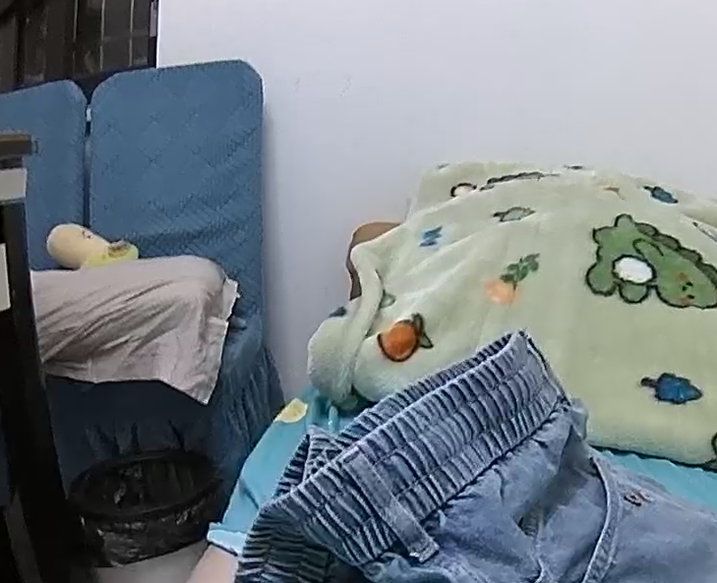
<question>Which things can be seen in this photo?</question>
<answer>Denim bottoms with an elastic waist, a printed green blanket, blue-covered chairs, a pillow-like item, a small plush-looking object and a lined trash bin are in view.</answer>
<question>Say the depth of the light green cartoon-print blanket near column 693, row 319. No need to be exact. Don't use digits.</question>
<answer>seventy-three centimetres</answer>
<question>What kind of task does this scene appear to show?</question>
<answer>Handling or folding clothes</answer>
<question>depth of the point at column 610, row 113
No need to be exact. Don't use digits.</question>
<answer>one hundred twenty-five centimetres</answer>
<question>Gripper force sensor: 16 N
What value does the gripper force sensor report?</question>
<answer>16 N</answer>
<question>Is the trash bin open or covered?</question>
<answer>The trash bin is open at the top.</answer>
